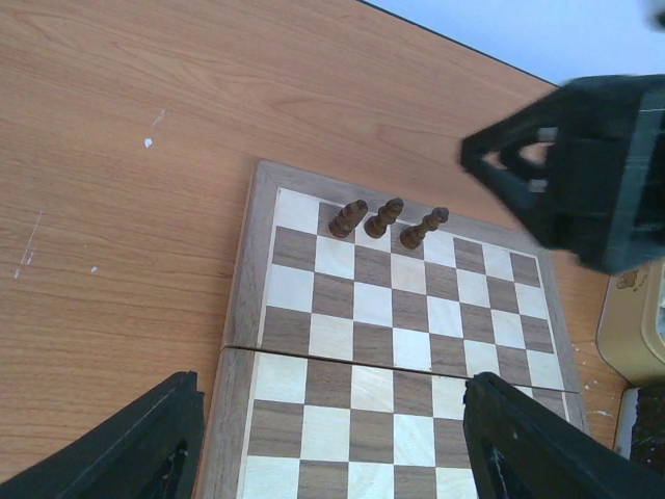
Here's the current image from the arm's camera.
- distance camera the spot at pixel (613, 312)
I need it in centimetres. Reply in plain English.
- From the lens, the spot at pixel (613, 312) is about 40.5 centimetres away.
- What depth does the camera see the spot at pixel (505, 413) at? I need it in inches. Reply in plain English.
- In camera coordinates, the spot at pixel (505, 413) has a depth of 3.0 inches.
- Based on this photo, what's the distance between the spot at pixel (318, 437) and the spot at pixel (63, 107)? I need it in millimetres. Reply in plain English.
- The real-world distance between the spot at pixel (318, 437) and the spot at pixel (63, 107) is approximately 291 millimetres.
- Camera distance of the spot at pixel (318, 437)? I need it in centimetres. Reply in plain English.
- From the lens, the spot at pixel (318, 437) is about 24.2 centimetres away.
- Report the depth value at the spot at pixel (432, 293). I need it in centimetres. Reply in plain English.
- The spot at pixel (432, 293) appears at a camera distance of 31.7 centimetres.
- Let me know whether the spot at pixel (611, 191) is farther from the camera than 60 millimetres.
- Yes.
